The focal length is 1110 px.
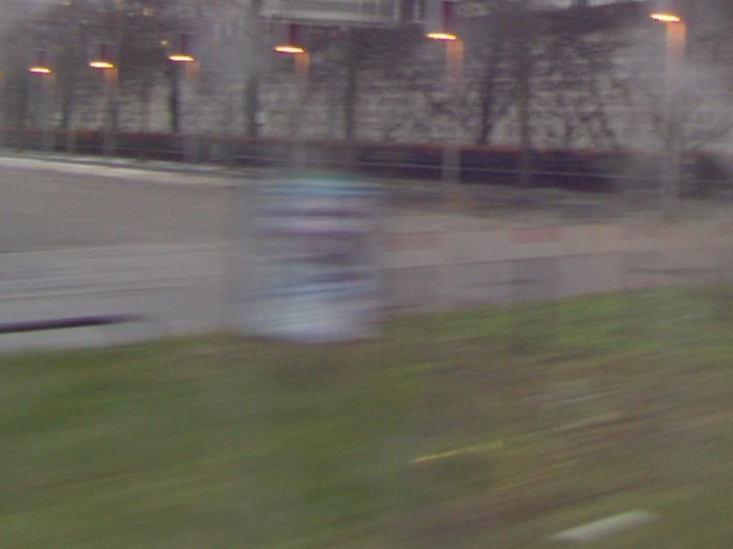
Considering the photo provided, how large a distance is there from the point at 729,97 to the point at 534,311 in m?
31.2

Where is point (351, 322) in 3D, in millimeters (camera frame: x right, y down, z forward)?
(-87, 313, 7853)

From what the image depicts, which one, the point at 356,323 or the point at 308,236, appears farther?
the point at 308,236

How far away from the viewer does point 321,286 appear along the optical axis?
9.99 metres

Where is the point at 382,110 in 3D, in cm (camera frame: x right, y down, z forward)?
(82, -778, 5429)

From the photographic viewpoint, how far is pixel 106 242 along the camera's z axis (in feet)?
40.9

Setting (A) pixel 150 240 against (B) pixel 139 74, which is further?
(B) pixel 139 74

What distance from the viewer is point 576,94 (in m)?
43.0

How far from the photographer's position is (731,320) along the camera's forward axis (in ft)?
27.4

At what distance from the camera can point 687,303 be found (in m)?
8.73

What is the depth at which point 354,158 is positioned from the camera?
32803mm

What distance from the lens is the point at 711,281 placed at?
9591mm

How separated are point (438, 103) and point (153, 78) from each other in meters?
12.6

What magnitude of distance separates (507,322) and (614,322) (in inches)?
33.8

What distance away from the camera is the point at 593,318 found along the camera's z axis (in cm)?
828

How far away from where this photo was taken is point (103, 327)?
768 cm

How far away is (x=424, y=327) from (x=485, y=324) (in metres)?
0.43

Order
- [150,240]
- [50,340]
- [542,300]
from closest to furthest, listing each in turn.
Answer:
[50,340], [542,300], [150,240]

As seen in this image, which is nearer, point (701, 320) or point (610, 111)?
point (701, 320)

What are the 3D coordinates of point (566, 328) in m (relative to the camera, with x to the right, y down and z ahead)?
(1.44, 0.37, 7.93)

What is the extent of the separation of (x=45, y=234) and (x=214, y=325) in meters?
6.22

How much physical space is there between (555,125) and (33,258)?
115 ft

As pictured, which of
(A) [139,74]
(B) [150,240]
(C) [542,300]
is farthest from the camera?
(A) [139,74]
